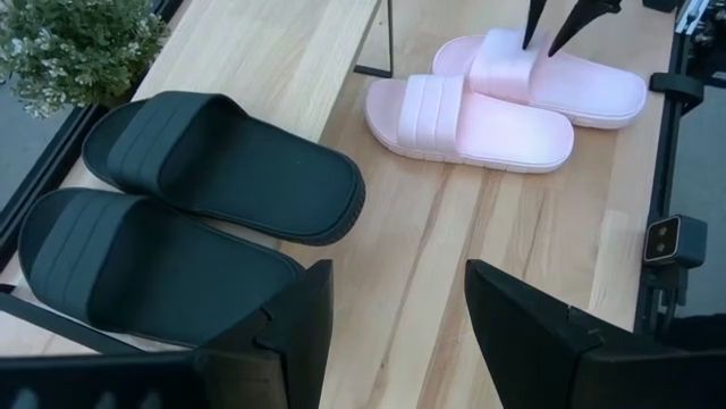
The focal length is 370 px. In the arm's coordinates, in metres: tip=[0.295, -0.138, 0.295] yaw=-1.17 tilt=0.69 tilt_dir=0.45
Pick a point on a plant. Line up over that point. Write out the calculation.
Plant: pixel (79, 44)
Where the gripper would land: (387, 319)
Error right in the image ≈ -0.305 m
Error up in the image ≈ 0.255 m
Image right, in the arm's axes = (cos(yaw), sin(yaw)) = (cos(-1.17), sin(-1.17)) = (0.390, -0.921)
Image up, in the arm's axes = (-sin(yaw), cos(yaw)) = (0.921, 0.390)
Move = error right × image right + error up × image up = -0.305 × (0.390, -0.921) + 0.255 × (0.921, 0.390) = (0.116, 0.380) m
New position = tip + move = (0.295, -0.138) + (0.116, 0.380) = (0.411, 0.242) m
Length of the move = √(0.116² + 0.380²) = 0.397 m
Lined up to begin with (within 0.02 m)? 0.397 ≥ 0.02, so no
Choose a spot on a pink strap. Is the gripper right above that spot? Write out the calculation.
Pink strap: pixel (505, 63)
Where the gripper would land: (387, 319)
Error right in the image ≈ 0.142 m
Error up in the image ≈ 0.285 m
Image right, in the arm's axes = (cos(yaw), sin(yaw)) = (cos(-1.17), sin(-1.17)) = (0.390, -0.921)
Image up, in the arm's axes = (-sin(yaw), cos(yaw)) = (0.921, 0.390)
Move = error right × image right + error up × image up = 0.142 × (0.390, -0.921) + 0.285 × (0.921, 0.390) = (0.318, -0.020) m
New position = tip + move = (0.295, -0.138) + (0.318, -0.020) = (0.613, -0.158) m
Length of the move = √(0.318² + (-0.020)²) = 0.319 m
Lined up (within 0.02 m)? 0.319 ≥ 0.02, so no
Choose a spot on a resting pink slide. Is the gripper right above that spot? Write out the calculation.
Resting pink slide: pixel (575, 86)
Where the gripper would land: (387, 319)
Error right in the image ≈ 0.231 m
Error up in the image ≈ 0.267 m
Image right, in the arm's axes = (cos(yaw), sin(yaw)) = (cos(-1.17), sin(-1.17)) = (0.390, -0.921)
Image up, in the arm's axes = (-sin(yaw), cos(yaw)) = (0.921, 0.390)
Move = error right × image right + error up × image up = 0.231 × (0.390, -0.921) + 0.267 × (0.921, 0.390) = (0.336, -0.109) m
New position = tip + move = (0.295, -0.138) + (0.336, -0.109) = (0.631, -0.247) m
Length of the move = √(0.336² + (-0.109)²) = 0.353 m
Lined up (within 0.02 m)? 0.353 ≥ 0.02, so no
